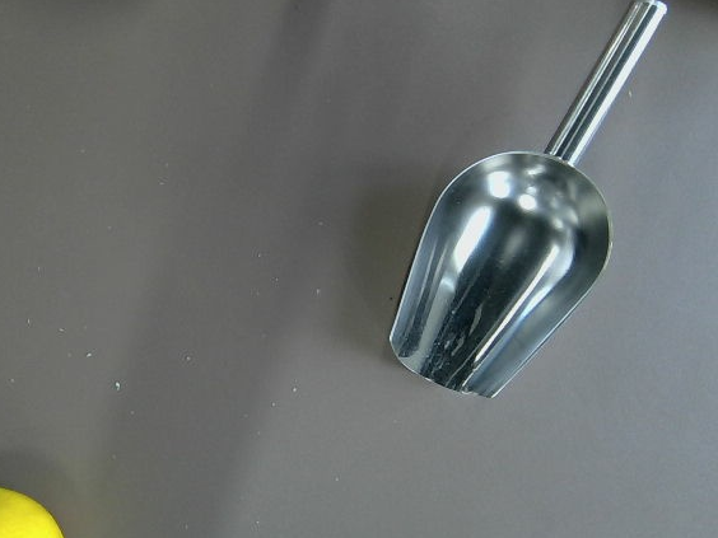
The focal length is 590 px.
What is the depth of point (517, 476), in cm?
35.9
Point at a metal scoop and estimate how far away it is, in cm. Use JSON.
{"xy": [512, 251], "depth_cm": 33.6}
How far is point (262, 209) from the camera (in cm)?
37.1
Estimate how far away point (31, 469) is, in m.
0.380
